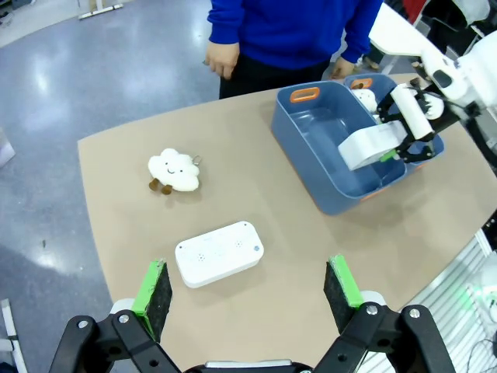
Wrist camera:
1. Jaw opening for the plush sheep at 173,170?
Edge to edge, the plush sheep at 173,170 spans 9.0 cm.
